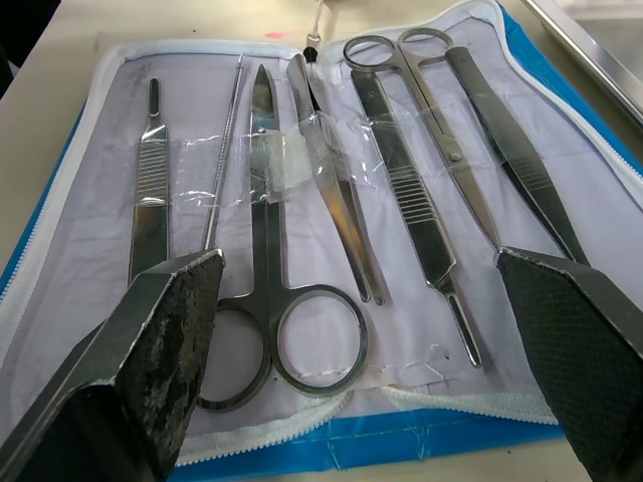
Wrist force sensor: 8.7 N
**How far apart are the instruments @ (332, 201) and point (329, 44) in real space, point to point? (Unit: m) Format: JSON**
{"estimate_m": 0.092}

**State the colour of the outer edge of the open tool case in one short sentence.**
The outer edge of the case is blue.

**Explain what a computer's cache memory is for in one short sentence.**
Cache memory keeps frequently used data close to the processor so it can be reached quickly.

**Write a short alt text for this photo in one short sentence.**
Two dark gripper jaws reach over an open zip case holding scissors, tweezers and other slim tools.

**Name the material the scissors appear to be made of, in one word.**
Metal

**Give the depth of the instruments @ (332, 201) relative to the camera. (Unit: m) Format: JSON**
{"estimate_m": 0.114}

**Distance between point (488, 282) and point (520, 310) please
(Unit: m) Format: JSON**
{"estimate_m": 0.010}

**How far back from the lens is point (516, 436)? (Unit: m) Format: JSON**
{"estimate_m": 0.078}

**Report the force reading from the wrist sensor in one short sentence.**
The wrist force sensor reads 8.7 N.

